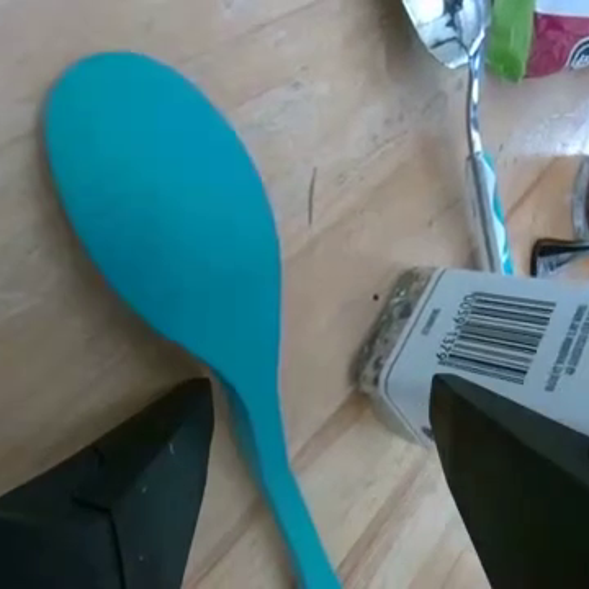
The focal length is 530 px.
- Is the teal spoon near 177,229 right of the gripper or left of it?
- Looks like left.
